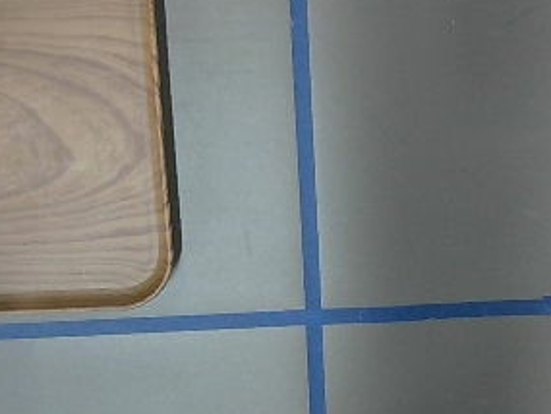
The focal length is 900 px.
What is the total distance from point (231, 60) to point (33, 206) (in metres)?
0.15

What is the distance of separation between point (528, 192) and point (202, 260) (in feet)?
0.66

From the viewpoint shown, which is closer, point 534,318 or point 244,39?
point 244,39

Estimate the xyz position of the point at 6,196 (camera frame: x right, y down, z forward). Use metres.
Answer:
(-0.161, -0.007, 0.542)

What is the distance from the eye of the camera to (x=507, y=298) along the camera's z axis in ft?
1.79

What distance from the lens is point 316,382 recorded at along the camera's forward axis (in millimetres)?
563

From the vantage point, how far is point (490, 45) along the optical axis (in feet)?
1.67

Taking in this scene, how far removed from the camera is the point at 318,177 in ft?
1.75

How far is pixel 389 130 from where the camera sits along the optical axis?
1.718 feet

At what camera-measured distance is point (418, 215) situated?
1.755ft

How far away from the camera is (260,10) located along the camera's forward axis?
0.51 metres

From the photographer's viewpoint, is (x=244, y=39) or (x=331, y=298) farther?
(x=331, y=298)

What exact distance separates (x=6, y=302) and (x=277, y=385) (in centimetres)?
17.4

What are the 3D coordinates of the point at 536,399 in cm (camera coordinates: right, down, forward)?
(16.2, 11.9, 56.0)

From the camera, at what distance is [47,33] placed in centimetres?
51.7

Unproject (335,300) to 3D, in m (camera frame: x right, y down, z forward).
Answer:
(0.037, 0.057, 0.550)

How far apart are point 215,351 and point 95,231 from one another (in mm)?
104

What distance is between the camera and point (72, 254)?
1.799 ft

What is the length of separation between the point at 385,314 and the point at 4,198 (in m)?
0.24

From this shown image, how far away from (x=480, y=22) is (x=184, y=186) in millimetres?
198
